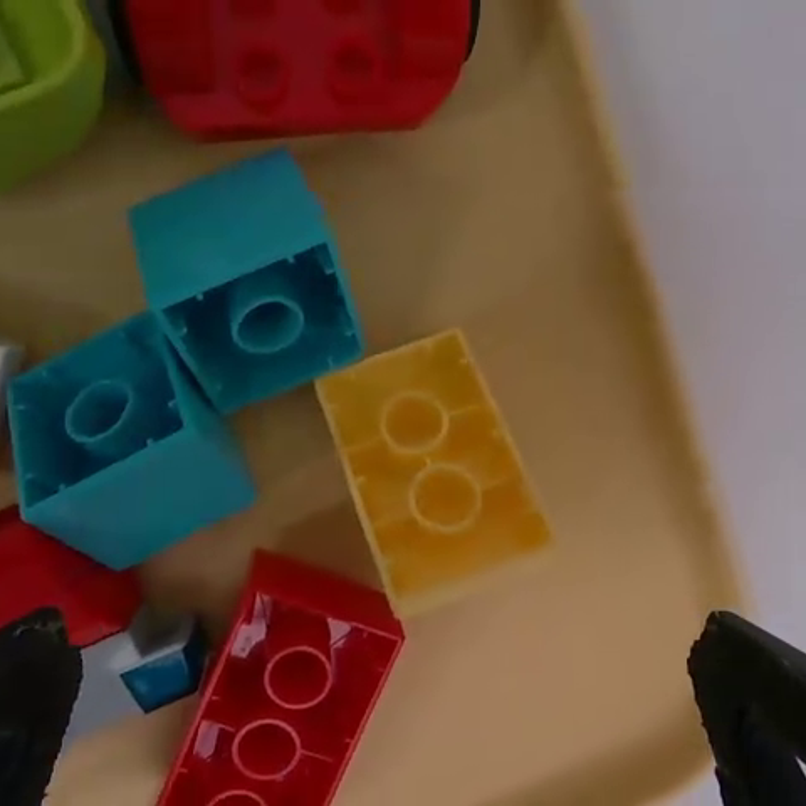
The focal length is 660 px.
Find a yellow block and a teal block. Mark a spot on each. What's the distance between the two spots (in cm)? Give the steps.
Yellow block: at (435, 479), depth: about 12.5 cm
Teal block: at (232, 235), depth: about 11.1 cm
Gap in the image plane: about 5.6 cm
Depth gap = 12.5 - 11.1 = 1.4 cm
Straight-line distance = sqrt(gap in the image plane^2 + depth gap^2) = sqrt(5.6^2 + 1.4^2) = 5.8 cm
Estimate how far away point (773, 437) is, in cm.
15.9
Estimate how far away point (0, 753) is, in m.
0.082
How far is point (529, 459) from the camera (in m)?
0.149
